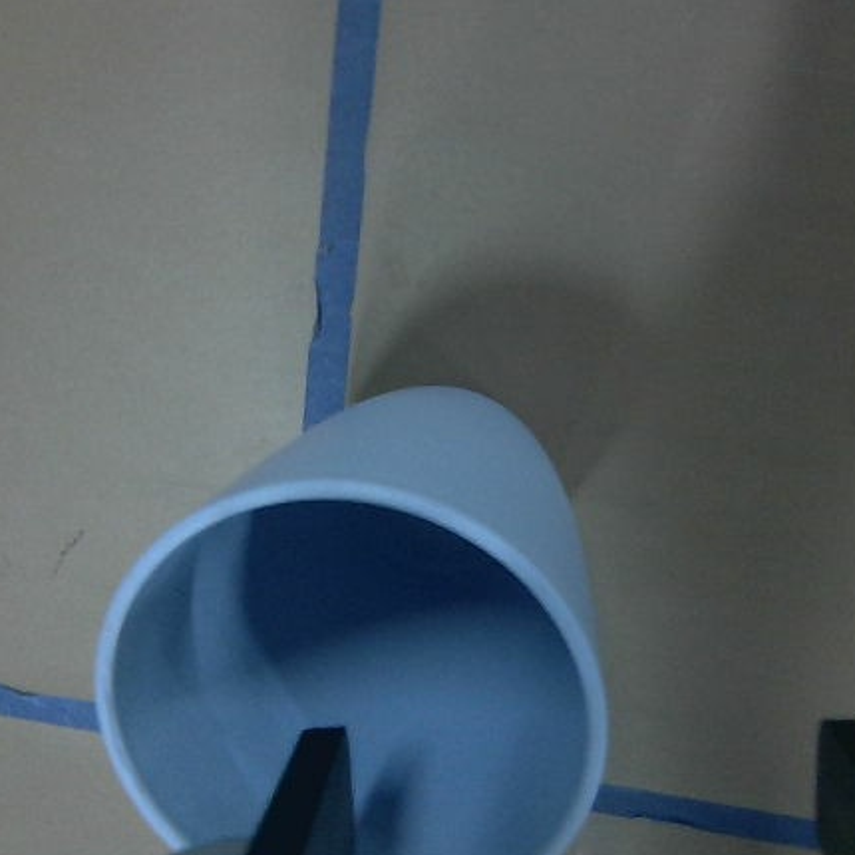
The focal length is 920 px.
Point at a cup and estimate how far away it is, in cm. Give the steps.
Location: (446, 486)
Edges: (100, 644), (595, 644)
Size in the image = 595 − 100 = 495 px
Actual size ≈ 7.6 cm
Depth = focal length × actual size / size in the image = 920 × 7.6 / 495 = 14.1 cm
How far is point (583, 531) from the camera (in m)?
0.24
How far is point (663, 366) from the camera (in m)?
0.23
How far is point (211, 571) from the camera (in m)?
0.18
